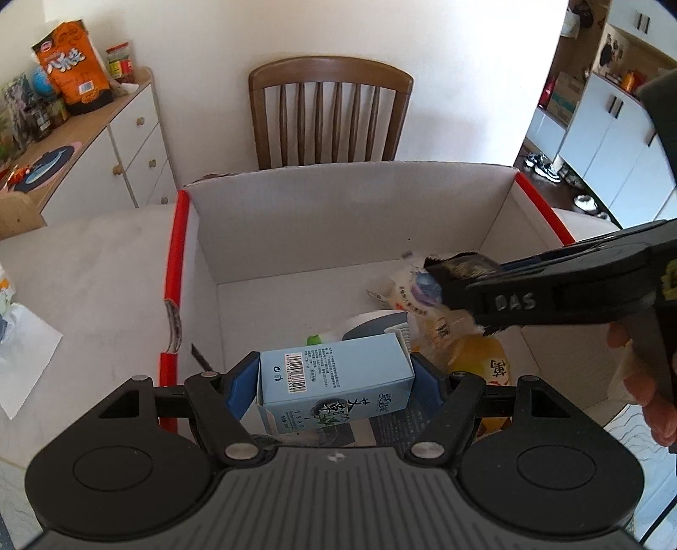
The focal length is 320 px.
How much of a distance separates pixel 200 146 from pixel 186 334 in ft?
3.04

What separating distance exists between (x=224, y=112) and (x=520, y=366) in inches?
37.30

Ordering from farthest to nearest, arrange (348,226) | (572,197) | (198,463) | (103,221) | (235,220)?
(572,197), (103,221), (348,226), (235,220), (198,463)

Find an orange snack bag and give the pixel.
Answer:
(72, 72)

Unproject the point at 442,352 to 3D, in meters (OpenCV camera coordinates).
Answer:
(0.072, 0.047, 0.199)

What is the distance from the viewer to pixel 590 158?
1608 millimetres

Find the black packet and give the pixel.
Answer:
(461,264)

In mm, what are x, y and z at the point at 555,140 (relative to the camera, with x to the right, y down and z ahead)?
(1795, -1146, 1920)

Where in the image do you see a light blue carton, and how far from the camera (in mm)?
[334, 387], 129 mm

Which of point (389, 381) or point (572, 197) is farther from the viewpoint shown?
point (572, 197)

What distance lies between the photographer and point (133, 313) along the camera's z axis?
0.25m

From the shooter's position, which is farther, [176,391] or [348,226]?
[348,226]

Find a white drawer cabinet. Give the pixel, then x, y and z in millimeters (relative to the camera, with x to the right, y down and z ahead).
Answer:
[127, 157], at (-482, -289, 581)

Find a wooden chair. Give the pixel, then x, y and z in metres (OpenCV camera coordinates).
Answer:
(336,116), at (0.007, -0.492, 0.854)

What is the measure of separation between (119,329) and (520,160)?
2711mm

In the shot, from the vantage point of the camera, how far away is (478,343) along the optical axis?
196 mm

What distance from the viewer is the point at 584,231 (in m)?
0.38

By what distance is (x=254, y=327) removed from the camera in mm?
250

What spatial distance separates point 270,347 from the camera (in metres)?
0.24

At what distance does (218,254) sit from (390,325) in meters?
0.15

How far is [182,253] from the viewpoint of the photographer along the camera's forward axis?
0.16m

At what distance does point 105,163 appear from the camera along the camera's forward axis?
0.49 metres
